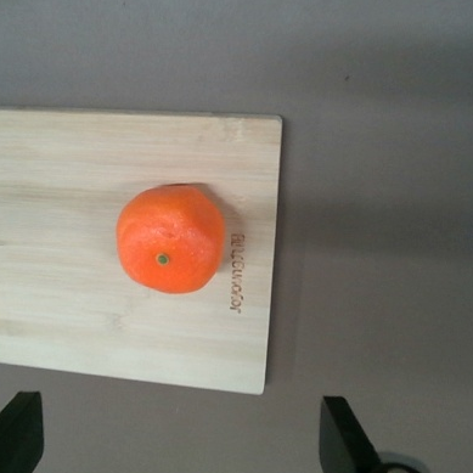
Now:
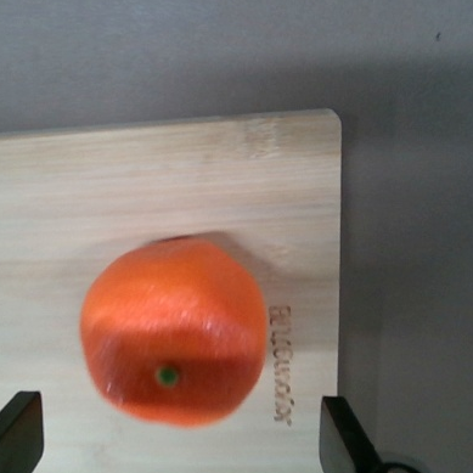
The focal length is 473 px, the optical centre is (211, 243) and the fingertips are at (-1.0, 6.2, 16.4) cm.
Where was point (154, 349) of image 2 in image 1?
[157, 244]
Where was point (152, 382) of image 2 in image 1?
[154, 261]
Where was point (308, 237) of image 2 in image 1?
[257, 192]
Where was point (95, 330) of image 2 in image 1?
[124, 231]
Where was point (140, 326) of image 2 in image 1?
[150, 230]
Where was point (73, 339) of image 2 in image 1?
[108, 242]
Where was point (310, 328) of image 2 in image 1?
[256, 250]
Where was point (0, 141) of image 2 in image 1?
[76, 114]
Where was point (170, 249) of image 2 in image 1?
[172, 190]
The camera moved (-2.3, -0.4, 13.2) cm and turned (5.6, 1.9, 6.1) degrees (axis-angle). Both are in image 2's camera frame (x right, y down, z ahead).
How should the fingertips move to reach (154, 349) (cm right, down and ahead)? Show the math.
In image 1: (157, 244)
Lens distortion: small
Corrected for the turn = (157, 244) rotated by (-5.6, -1.9, -6.1) degrees = (144, 297)
Disparity in y = 297 − 349 = -52 px
Pixels from centre = 297 − 243 = 54 px
Depth = (focal length × move down − pixels from centre × move ahead) / disparity = (473 × (-0.4) − 54 × 13.2) / (-52) = (-189.2 − 712.8) / (-52) = -902 / (-52) = 17.3 cm
Right of the camera = (x − centre x) × depth / focal length = (154 − 211) × 17.3 / 473 = -2.1 cm
Down from the camera = (y − centre y) × depth / focal length = (349 − 243) × 17.3 / 473 = 3.9 cm
From the fingertips = (right, down, depth) − fingertips = (-2.1, 3.9, 17.3) − (-1.0, 6.2, 16.4) = (-1.1, -2.3, 0.9) cm
Between the fingers? no
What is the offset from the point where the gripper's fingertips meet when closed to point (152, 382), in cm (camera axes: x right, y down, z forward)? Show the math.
In image 1: (154, 261)
Lens distortion: small
Corrected for the turn = (154, 261) rotated by (-5.6, -1.9, -6.1) degrees = (142, 315)
Disparity in y = 315 − 382 = -67 px
Pixels from centre = 315 − 243 = 72 px
Depth = (focal length × move down − pixels from centre × move ahead) / disparity = (473 × (-0.4) − 72 × 13.2) / (-67) = (-189.2 − 950.4) / (-67) = -1139.6 / (-67) = 17.0 cm
Right of the camera = (x − centre x) × depth / focal length = (152 − 211) × 17.0 / 473 = -2.1 cm
Down from the camera = (y − centre y) × depth / focal length = (382 − 243) × 17.0 / 473 = 5.0 cm
From the fingertips = (right, down, depth) − fingertips = (-2.1, 5.0, 17.0) − (-1.0, 6.2, 16.4) = (-1.1, -1.2, 0.6) cm
Between the fingers? maybe
